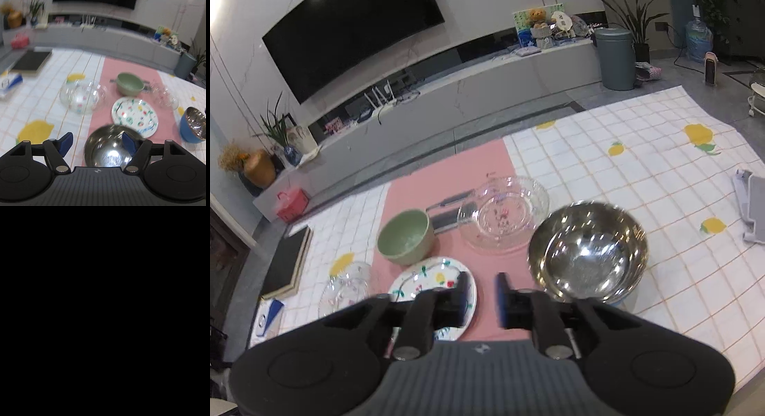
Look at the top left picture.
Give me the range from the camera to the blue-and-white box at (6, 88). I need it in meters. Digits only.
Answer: 0.295
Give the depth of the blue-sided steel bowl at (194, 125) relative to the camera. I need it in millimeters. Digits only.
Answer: 314
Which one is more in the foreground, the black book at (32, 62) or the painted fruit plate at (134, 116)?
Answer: painted fruit plate
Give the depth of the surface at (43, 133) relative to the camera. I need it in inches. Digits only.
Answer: 10.3
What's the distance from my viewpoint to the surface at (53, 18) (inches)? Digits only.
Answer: 57.0
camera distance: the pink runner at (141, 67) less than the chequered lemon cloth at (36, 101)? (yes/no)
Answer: No.
